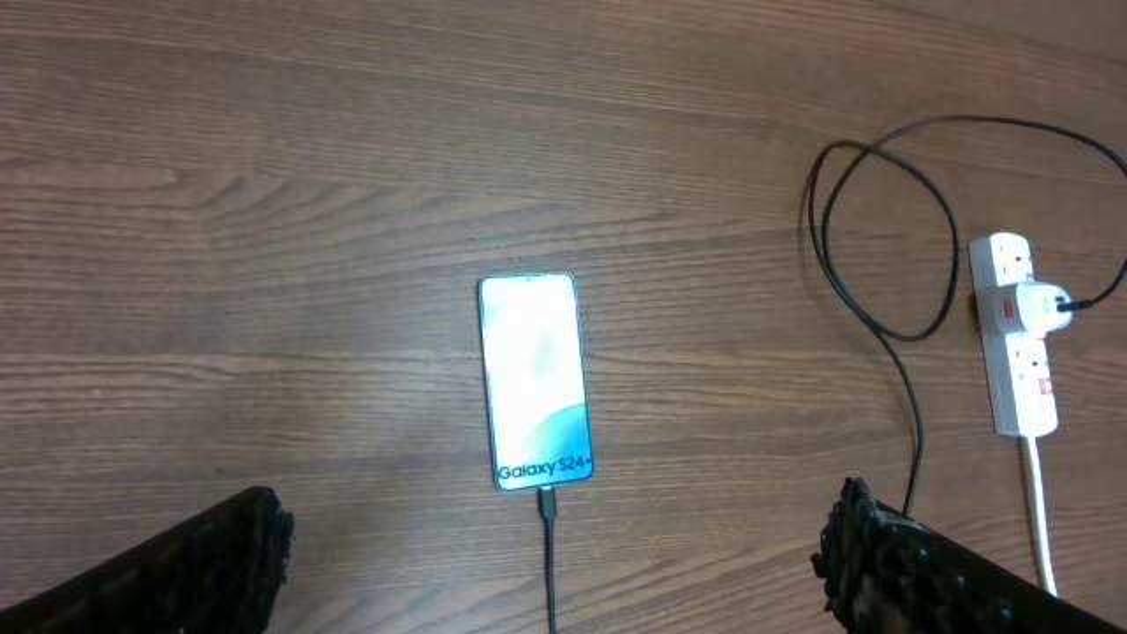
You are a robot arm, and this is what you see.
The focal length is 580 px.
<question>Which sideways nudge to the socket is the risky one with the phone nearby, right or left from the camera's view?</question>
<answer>left</answer>
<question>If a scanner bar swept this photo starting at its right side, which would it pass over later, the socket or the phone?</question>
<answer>the phone</answer>
